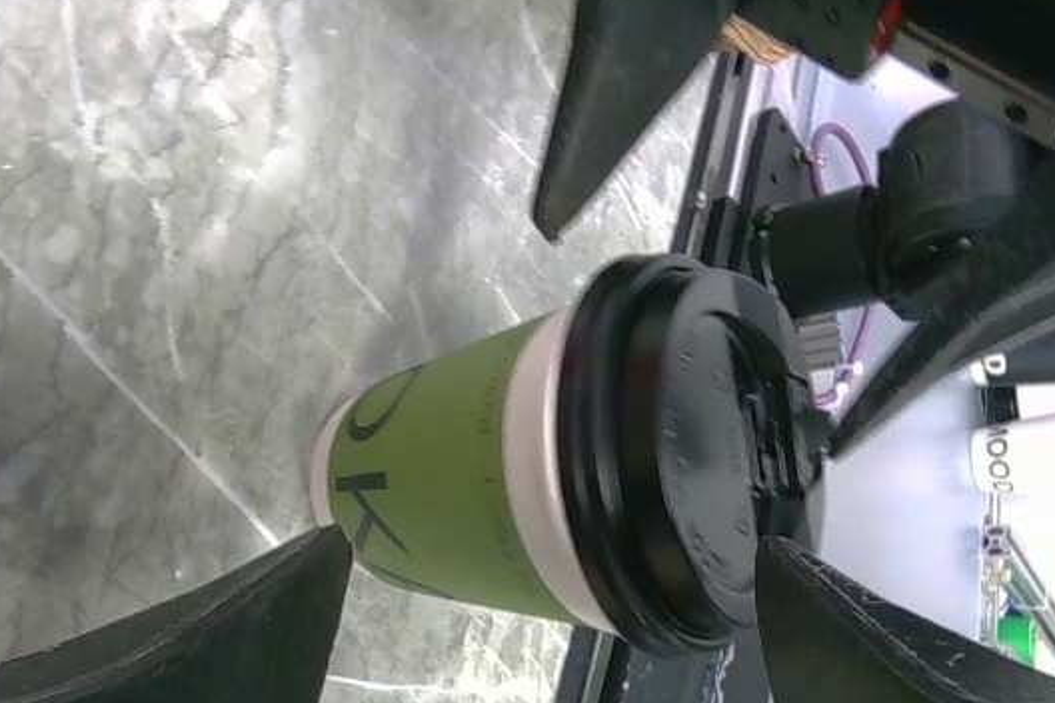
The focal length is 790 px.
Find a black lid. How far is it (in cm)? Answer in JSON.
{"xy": [694, 432], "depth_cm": 15.3}
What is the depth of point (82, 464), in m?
0.183
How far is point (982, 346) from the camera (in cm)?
16.3
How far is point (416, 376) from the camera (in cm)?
20.0
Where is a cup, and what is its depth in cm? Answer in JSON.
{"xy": [588, 468], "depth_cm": 14.1}
